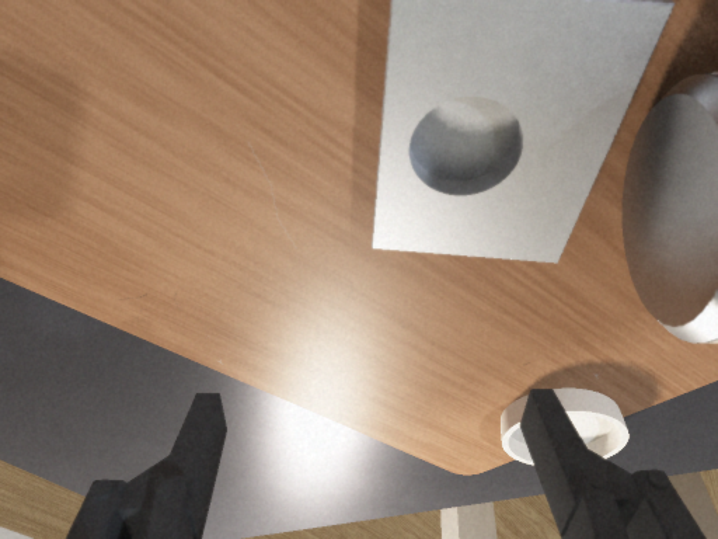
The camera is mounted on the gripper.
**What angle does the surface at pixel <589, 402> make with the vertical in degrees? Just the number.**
3

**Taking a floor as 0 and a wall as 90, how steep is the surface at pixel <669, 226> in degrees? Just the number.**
90

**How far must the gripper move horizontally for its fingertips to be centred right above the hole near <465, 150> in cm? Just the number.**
6.1

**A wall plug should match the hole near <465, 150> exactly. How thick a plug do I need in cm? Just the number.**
3.2

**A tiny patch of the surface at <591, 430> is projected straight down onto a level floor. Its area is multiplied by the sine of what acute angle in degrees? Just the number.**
90

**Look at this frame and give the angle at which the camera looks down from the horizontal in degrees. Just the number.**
45

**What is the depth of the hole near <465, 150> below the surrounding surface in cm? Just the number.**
0.8

